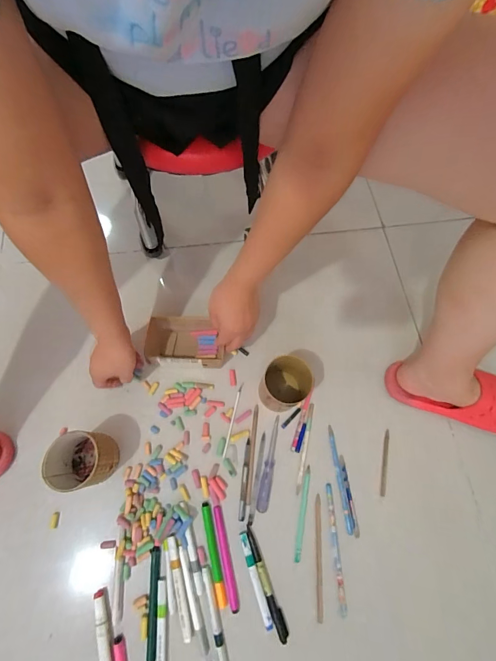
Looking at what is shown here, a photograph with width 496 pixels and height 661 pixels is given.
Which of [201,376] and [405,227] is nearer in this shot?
[201,376]

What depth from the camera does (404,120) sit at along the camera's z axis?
35.1 centimetres

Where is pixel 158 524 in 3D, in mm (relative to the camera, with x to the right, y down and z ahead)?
(-139, 297, 549)

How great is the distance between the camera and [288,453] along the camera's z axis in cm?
60.9

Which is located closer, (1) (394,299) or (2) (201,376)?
(2) (201,376)

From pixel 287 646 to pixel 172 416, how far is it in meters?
0.369

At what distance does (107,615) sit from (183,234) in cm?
65.0

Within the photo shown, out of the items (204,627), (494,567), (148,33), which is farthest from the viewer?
(494,567)

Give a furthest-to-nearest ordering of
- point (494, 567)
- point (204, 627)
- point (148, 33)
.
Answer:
point (494, 567) > point (204, 627) > point (148, 33)

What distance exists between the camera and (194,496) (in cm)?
57.8

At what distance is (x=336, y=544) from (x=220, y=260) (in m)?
0.544

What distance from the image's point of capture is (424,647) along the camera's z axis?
536 mm

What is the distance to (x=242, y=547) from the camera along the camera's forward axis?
0.555 meters

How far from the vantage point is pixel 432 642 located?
541 mm

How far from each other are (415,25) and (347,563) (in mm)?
655

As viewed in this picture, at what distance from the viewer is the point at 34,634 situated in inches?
20.13

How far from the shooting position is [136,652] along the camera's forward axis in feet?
1.673

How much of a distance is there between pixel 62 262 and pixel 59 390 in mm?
328

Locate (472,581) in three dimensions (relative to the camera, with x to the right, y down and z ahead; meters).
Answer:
(0.355, 0.397, 0.580)

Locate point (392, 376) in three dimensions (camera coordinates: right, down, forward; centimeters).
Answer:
(26.4, 8.3, 65.4)

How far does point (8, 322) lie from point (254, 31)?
68.3 cm

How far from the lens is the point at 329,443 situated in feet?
2.028

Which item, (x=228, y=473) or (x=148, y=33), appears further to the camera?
(x=228, y=473)
